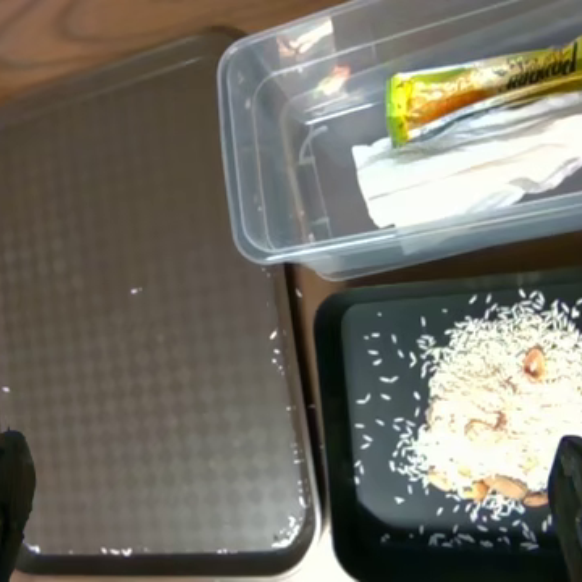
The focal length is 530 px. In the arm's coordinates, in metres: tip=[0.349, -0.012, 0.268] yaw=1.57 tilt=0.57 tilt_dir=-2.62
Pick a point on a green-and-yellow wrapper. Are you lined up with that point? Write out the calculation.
Green-and-yellow wrapper: at (500, 84)
Spot straight below the gripper: (408, 364)
Gap right in the picture ≈ 0.058 m
Gap up in the picture ≈ 0.173 m
Picture right, in the arm's axes = (cos(yaw), sin(yaw)) = (cos(1.57), sin(1.57)) = (0.001, 1.000)
Picture up, in the arm's axes = (-sin(yaw), cos(yaw)) = (-1.000, 0.001)
Move = gap right · picture right + gap up · picture up = 0.058 · (0.001, 1.000) + 0.173 · (-1.000, 0.001) = (-0.173, 0.058) m
Target = tip + move = (0.349, -0.012) + (-0.173, 0.058) = (0.176, 0.046) m
Length of the move = √((-0.173)² + 0.058²) = 0.182 m
Lined up (within 0.02 m)? 0.182 ≥ 0.02, so no
